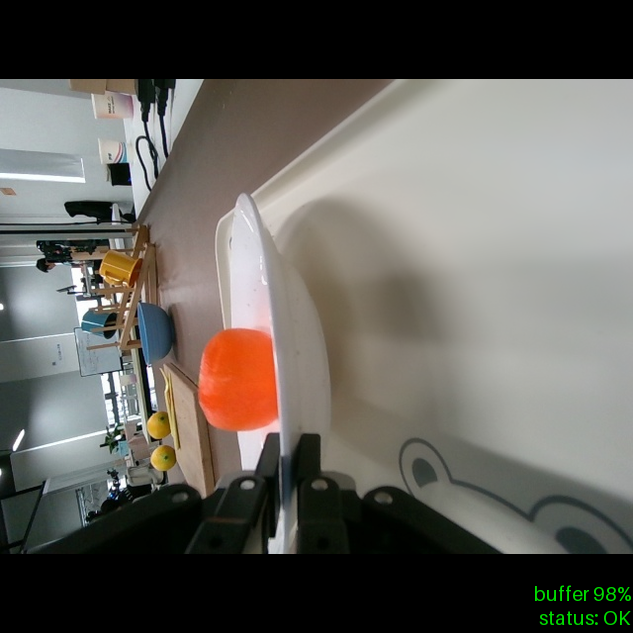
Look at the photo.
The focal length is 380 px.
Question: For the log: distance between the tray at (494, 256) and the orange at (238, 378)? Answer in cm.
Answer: My estimate is 14.9 centimetres.

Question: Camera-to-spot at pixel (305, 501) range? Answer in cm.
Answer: 11.0 centimetres or so.

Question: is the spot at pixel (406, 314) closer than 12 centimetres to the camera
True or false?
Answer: false

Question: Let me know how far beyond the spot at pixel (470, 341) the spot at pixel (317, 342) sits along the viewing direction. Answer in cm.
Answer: Around 3.8 centimetres deeper.

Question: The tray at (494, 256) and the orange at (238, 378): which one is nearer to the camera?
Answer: Looks like the tray.

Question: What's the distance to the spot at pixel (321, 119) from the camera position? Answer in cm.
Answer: 22.3 centimetres, roughly.

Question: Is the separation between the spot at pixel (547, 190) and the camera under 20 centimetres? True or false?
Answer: true

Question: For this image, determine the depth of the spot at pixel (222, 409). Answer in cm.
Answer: Roughly 22.3 centimetres from the viewpoint.

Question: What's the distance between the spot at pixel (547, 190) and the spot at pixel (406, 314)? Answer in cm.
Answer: Best guess: 7.9 centimetres.

